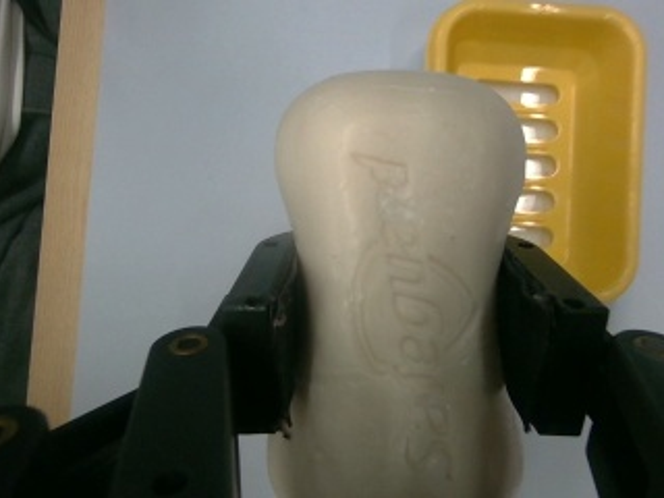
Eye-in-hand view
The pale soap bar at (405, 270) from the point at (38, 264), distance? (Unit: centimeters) 27.3
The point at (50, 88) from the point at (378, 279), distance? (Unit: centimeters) 29.4
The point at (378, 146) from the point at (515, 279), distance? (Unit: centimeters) 3.4
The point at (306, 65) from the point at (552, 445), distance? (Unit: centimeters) 22.5
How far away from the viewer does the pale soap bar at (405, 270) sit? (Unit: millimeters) 68
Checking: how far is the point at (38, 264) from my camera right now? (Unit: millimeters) 270
